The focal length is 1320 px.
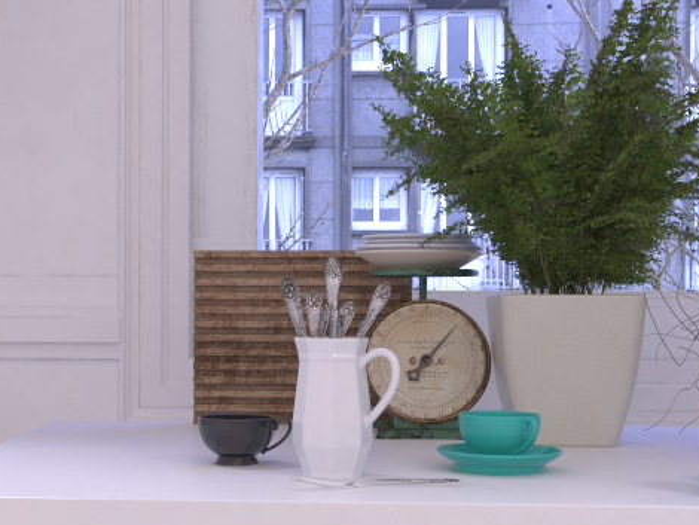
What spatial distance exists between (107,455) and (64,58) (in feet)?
3.01

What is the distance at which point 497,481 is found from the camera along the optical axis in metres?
1.22

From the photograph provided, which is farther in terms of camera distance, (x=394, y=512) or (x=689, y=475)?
(x=689, y=475)

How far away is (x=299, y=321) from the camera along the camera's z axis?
126 cm

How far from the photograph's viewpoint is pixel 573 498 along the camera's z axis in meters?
1.11

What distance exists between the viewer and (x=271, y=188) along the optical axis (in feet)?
17.9

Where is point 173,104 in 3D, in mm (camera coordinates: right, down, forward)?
(-282, -252, 2099)

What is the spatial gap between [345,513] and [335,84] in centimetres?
449

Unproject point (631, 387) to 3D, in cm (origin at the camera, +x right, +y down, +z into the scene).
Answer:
(32, 14, 152)

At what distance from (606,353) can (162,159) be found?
2.84 feet

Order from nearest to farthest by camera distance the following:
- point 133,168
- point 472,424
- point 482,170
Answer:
point 472,424, point 482,170, point 133,168

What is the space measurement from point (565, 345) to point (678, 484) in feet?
1.04

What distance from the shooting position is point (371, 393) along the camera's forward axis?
1.62 metres

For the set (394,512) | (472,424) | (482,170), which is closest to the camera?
(394,512)

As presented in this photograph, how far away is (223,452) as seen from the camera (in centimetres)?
130

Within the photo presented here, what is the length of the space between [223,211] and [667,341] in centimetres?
73

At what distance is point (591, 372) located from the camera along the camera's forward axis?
1512 mm

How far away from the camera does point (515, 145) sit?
1472 mm

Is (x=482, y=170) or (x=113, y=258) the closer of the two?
(x=482, y=170)

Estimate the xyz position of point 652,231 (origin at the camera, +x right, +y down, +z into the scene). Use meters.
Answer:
(0.34, -0.03, 1.52)

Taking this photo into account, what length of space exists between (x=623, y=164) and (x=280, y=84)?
2.44 m

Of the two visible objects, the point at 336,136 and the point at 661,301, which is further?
the point at 336,136

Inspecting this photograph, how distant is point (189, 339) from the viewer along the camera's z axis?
2110mm
